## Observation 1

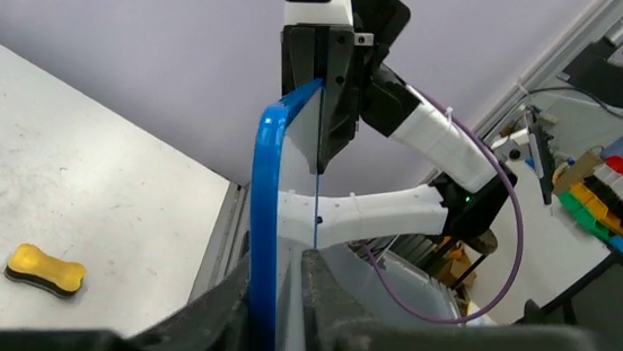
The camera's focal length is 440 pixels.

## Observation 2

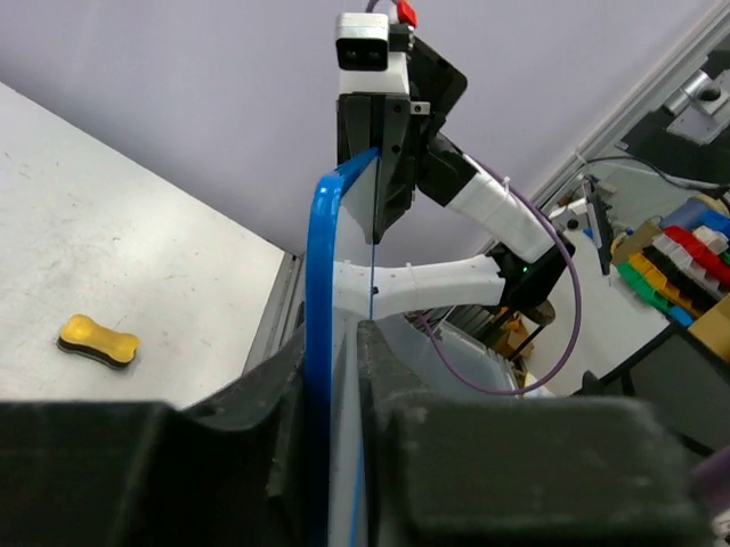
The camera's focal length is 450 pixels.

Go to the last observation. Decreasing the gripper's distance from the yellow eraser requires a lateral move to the left.
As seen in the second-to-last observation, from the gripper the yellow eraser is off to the left.
